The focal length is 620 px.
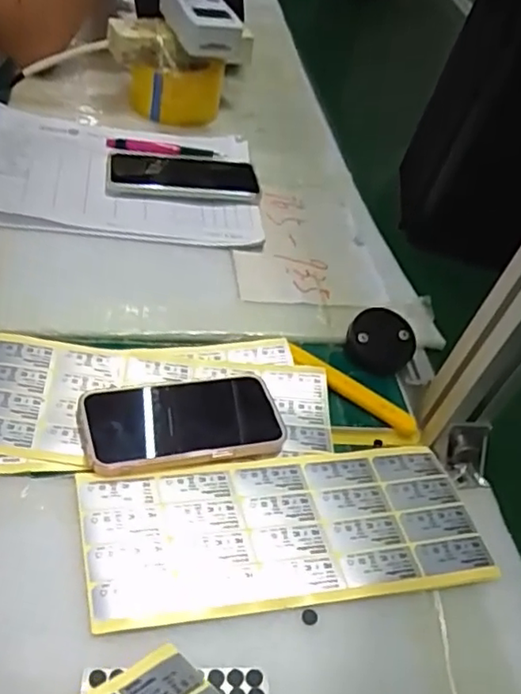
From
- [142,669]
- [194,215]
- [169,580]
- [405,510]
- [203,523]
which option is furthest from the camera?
[194,215]

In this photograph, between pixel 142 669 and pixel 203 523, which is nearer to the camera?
pixel 142 669

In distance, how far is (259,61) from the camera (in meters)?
0.976

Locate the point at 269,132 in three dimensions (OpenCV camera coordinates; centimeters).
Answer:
(0.6, -26.7, 88.5)

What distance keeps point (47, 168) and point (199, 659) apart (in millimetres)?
576

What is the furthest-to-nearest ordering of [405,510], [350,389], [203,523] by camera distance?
1. [350,389]
2. [405,510]
3. [203,523]

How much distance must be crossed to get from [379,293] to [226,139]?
0.997 ft

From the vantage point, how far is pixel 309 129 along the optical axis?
2.920ft

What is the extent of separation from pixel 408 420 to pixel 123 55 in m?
0.575

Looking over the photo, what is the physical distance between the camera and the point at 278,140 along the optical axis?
880 mm

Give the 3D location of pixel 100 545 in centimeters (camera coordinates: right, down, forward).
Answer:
(-10.3, 12.8, 37.6)

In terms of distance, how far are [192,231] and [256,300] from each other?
0.114m

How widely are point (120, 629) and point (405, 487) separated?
23.7cm

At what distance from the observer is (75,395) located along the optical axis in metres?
0.470

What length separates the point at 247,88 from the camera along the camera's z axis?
0.936m

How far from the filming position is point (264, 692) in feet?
1.090

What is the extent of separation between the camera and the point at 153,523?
0.399m

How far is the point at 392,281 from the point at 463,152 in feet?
0.661

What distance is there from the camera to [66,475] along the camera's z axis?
414mm

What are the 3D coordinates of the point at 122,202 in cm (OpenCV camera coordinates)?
(-14.6, -14.5, 67.4)

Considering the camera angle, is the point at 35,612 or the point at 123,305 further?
the point at 123,305

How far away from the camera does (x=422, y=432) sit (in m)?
0.520

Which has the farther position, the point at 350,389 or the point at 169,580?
the point at 350,389
